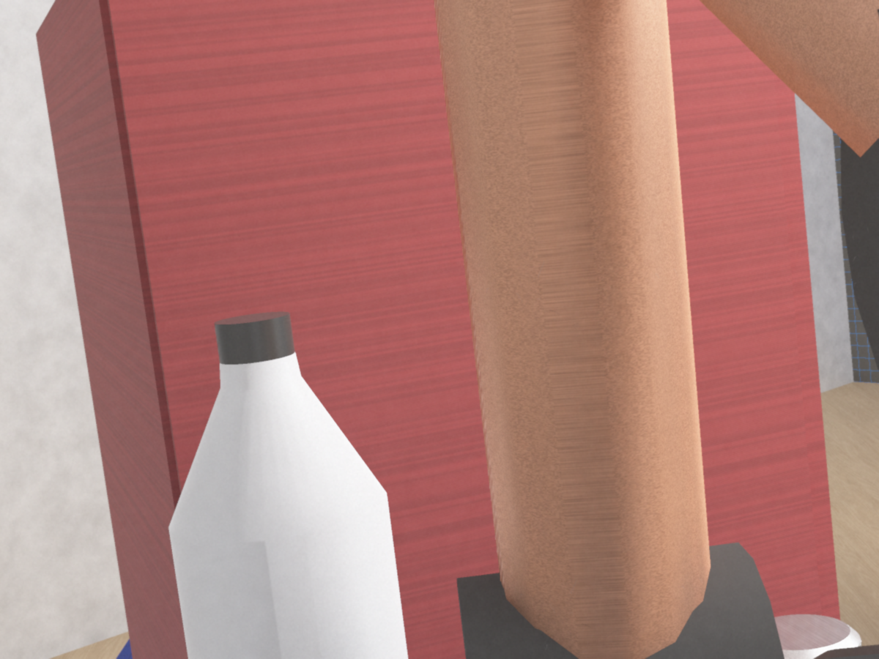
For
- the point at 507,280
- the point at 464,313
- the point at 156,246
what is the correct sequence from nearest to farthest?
the point at 507,280 < the point at 156,246 < the point at 464,313

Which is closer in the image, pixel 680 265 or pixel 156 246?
pixel 680 265

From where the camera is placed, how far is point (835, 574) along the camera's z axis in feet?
2.414

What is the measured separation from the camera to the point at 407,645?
653 millimetres

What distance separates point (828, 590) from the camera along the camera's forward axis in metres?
0.735

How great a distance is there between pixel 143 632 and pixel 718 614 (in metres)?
0.472

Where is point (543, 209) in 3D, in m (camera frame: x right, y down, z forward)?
(0.032, -0.037, 0.431)

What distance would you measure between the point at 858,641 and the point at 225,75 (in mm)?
372

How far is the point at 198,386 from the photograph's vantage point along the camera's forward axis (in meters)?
0.611

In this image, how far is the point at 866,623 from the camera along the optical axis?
8.616 ft

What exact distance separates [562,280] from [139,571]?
1.509 ft

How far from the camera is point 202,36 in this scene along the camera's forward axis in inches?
23.58

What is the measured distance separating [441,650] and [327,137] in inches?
9.54

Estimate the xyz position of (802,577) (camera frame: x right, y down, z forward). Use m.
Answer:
(0.185, 0.127, 0.723)

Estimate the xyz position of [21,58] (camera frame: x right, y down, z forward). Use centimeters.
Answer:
(-86.3, -56.0, 291.9)

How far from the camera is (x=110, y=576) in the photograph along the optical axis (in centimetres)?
307.6

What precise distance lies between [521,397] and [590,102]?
0.096 metres

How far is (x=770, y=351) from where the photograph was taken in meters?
0.705

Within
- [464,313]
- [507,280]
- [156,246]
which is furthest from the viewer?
[464,313]

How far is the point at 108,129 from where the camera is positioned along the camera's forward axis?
0.628 metres

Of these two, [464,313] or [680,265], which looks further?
[464,313]

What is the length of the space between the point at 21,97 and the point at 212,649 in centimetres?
257.5
